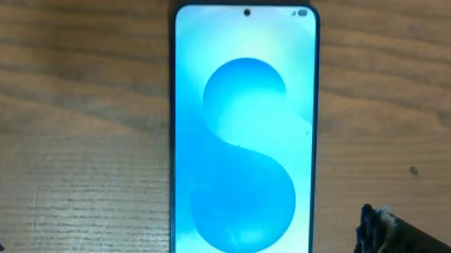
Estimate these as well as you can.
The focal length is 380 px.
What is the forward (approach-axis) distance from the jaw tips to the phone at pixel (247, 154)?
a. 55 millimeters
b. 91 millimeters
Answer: b
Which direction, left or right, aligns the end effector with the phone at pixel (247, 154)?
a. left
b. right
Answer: b
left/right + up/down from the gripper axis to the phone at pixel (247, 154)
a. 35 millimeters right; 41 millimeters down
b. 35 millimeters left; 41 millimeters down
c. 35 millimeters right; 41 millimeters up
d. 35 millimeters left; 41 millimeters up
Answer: a
